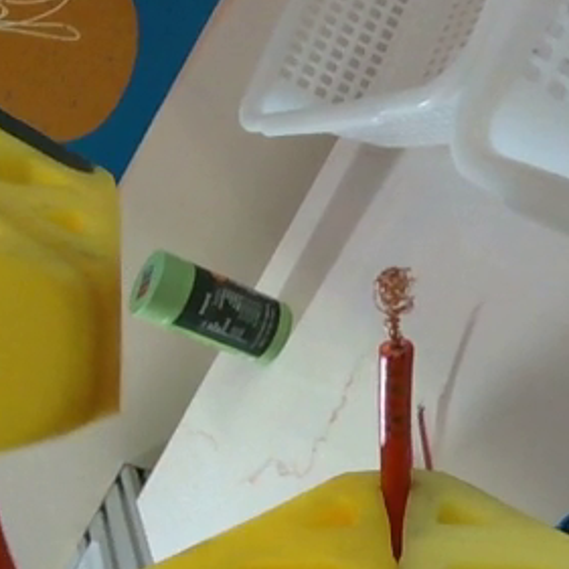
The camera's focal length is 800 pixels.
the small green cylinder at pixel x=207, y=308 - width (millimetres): 46
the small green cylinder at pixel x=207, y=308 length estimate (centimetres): 11.5
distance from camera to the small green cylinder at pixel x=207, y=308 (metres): 0.550
